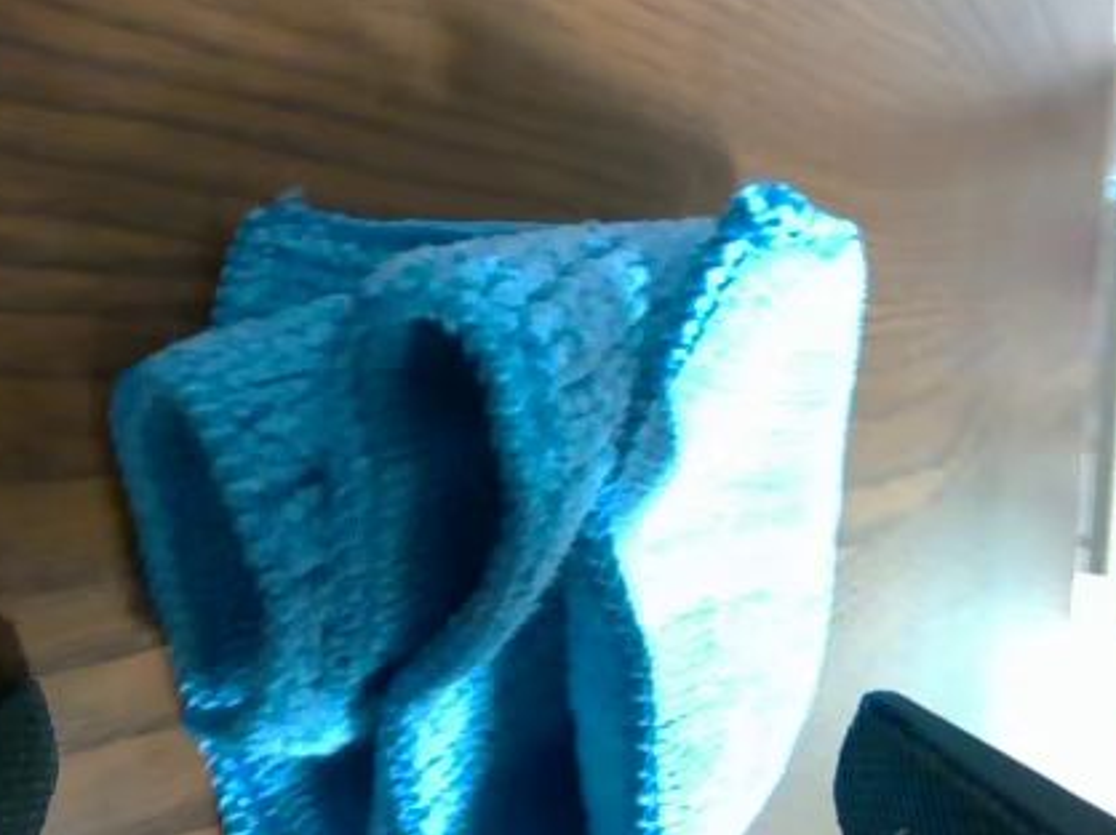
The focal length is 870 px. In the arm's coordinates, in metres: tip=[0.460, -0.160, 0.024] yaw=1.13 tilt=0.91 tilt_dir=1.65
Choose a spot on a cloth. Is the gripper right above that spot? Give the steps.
Cloth: at (564, 726)
Going straight down, the gripper lands at: (428, 729)
Gap right in the picture ≈ 0.024 m
Gap up in the picture ≈ -0.005 m
Picture right, in the arm's axes = (cos(yaw), sin(yaw)) = (cos(1.13), sin(1.13)) = (0.427, 0.904)
Picture up, in the arm's axes = (-sin(yaw), cos(yaw)) = (-0.904, 0.427)
Move = gap right * picture right + gap up * picture up = 0.024 * (0.427, 0.904) + (-0.005) * (-0.904, 0.427) = (0.015, 0.020) m
Goal = tip + move = (0.460, -0.160) + (0.015, 0.020) = (0.475, -0.140) m
Length of the move = sqrt(0.015^2 + 0.020^2) = 0.025 m
Lined up (within 0.02 m)? 0.025 >= 0.02, so no
